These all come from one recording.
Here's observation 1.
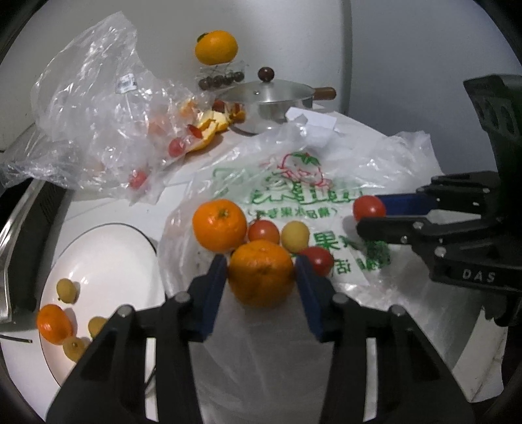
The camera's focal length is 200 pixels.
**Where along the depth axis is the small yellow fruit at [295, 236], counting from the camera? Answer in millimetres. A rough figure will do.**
151

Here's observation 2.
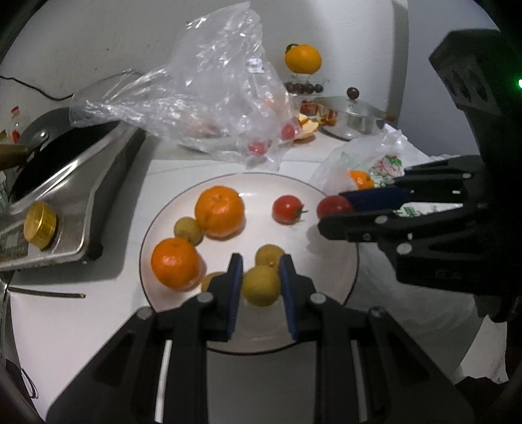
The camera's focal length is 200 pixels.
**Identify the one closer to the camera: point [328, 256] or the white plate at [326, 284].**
white plate at [326, 284]

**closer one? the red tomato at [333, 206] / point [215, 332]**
point [215, 332]

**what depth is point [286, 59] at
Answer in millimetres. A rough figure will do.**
405

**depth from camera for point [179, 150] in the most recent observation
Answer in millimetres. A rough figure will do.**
347

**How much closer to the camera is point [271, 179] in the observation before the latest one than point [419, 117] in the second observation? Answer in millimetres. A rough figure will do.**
217

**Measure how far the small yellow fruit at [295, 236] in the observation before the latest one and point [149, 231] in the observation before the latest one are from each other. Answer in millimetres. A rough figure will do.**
154

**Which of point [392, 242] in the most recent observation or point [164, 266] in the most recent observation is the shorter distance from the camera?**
point [392, 242] in the most recent observation

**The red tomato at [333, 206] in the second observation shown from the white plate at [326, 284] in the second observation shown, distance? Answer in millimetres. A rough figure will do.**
57

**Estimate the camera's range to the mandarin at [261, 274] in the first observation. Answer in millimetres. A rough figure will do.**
110

